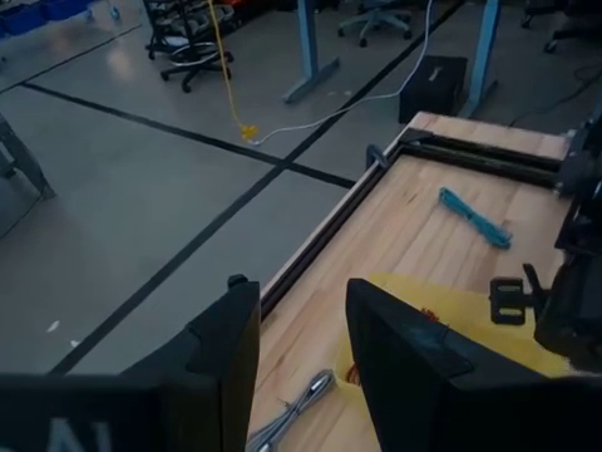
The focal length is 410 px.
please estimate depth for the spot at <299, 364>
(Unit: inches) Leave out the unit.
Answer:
23.6
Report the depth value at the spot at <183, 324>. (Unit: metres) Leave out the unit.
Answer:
1.779
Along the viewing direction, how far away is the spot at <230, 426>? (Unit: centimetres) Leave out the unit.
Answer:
6.7
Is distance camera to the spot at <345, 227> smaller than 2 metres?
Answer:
yes
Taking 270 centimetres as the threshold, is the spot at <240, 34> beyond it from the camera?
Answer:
yes
